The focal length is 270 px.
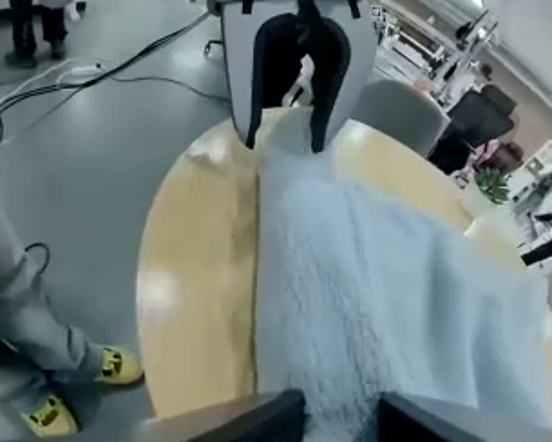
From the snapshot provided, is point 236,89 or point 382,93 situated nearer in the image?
point 236,89

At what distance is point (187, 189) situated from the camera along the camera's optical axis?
200 mm

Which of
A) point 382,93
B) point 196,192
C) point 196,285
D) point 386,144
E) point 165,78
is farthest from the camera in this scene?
point 165,78

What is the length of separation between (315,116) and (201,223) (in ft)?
0.366

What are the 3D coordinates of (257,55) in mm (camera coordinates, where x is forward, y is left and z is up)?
(177, 16, 111)

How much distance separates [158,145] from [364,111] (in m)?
1.049

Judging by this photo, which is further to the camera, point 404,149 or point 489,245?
point 404,149

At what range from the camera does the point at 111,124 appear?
4.686ft

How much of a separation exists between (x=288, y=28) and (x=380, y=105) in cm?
84.2

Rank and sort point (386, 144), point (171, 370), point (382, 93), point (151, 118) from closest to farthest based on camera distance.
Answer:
point (171, 370)
point (386, 144)
point (382, 93)
point (151, 118)

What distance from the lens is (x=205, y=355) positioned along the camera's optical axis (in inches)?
5.01

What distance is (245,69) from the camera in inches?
7.00

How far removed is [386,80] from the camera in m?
0.828

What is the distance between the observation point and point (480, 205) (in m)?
0.378

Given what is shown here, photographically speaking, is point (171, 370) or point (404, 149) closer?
point (171, 370)

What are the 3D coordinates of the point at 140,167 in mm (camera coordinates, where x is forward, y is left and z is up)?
(1300, 646, 259)

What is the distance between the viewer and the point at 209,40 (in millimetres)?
2621

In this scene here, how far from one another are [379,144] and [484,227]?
0.240 m

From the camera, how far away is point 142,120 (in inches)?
60.26

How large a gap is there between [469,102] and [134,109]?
2.389 metres

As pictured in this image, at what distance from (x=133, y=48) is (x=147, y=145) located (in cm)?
134.1

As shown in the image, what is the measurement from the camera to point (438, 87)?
2.472 m

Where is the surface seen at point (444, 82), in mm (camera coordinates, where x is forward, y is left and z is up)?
(2427, -1679, 1537)
